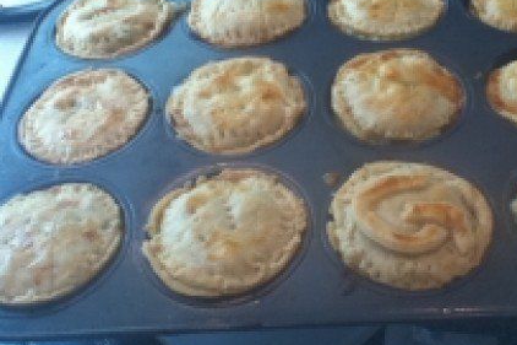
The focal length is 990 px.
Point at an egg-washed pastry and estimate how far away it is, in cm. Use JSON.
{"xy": [409, 225], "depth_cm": 47.2}
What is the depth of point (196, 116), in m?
0.53
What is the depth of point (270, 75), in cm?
54.0
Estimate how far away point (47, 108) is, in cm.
53.6
